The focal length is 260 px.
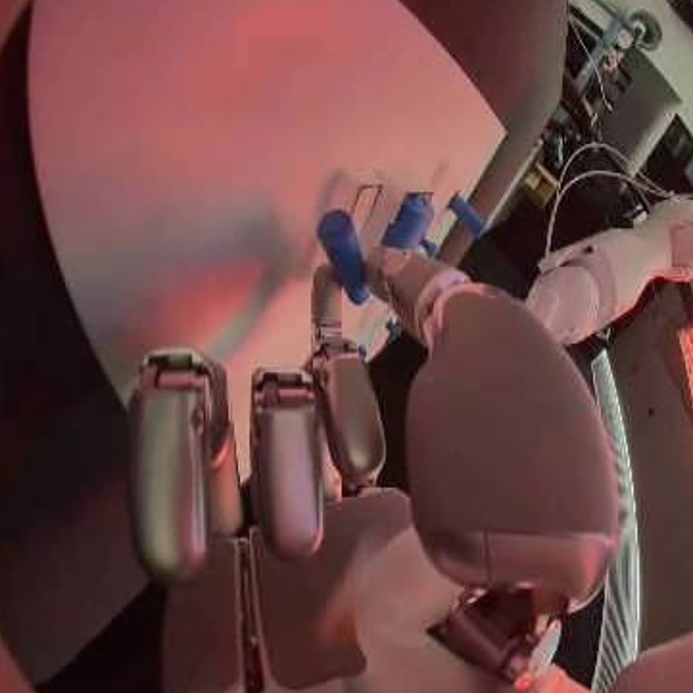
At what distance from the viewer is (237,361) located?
0.473 feet

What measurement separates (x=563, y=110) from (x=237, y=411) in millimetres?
889

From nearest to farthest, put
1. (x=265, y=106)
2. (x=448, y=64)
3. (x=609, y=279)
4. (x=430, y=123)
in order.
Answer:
(x=265, y=106) → (x=448, y=64) → (x=430, y=123) → (x=609, y=279)

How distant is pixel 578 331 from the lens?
10.01 inches

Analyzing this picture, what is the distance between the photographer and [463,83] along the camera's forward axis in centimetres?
12.1

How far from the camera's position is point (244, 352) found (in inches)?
5.69

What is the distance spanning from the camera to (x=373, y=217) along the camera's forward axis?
135 millimetres

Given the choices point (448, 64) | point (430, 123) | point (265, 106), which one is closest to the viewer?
point (265, 106)

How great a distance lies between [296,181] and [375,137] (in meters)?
0.045

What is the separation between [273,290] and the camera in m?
0.132

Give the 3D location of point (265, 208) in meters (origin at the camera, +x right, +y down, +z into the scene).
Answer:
(-0.033, -0.043, 0.095)

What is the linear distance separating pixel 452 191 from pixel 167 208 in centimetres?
24.2

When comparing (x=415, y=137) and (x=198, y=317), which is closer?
(x=198, y=317)

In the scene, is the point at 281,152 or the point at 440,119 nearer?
the point at 281,152

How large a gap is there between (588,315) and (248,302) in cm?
38.5

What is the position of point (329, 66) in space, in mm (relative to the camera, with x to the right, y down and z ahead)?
(-9, -77, 70)

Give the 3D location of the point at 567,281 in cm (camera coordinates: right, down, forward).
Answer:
(29.1, -7.1, 25.8)

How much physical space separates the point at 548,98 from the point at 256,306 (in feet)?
1.735

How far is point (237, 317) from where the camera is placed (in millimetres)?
122

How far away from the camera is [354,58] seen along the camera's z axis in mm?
73

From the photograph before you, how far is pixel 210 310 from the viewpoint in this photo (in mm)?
105

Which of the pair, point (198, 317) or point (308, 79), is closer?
point (308, 79)

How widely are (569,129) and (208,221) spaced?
0.853 m
